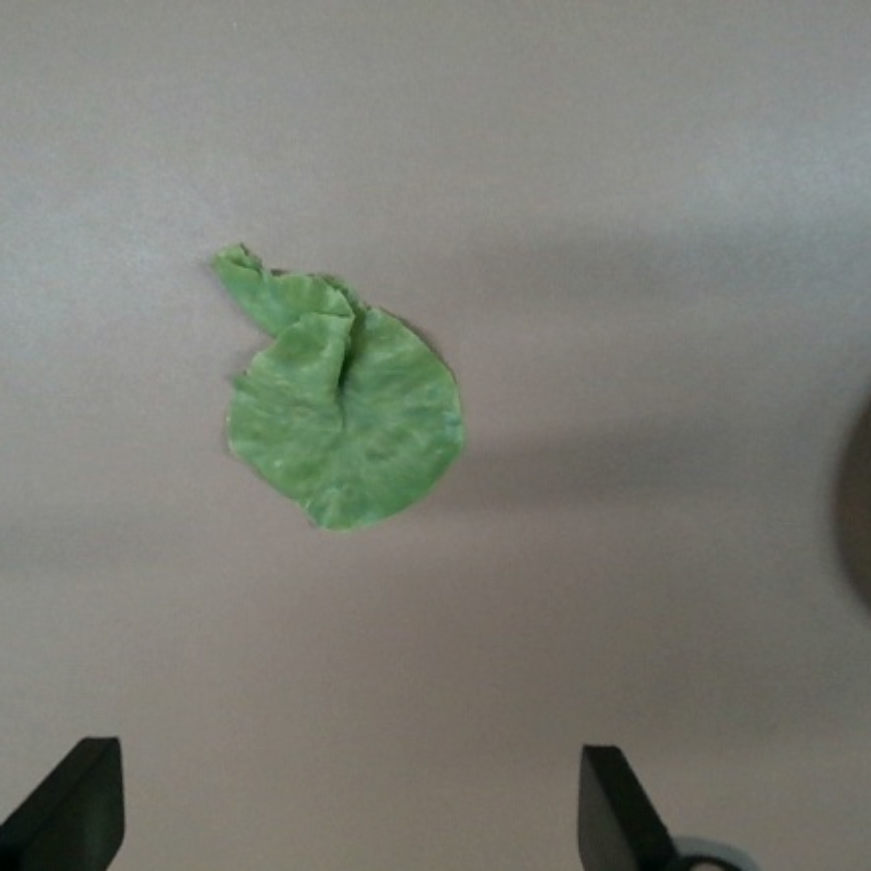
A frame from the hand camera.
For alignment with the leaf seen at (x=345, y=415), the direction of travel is left.
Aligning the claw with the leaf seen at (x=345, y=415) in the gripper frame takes 1.8cm left and 7.9cm up.
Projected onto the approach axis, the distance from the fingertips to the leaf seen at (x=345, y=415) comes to 22.0cm.
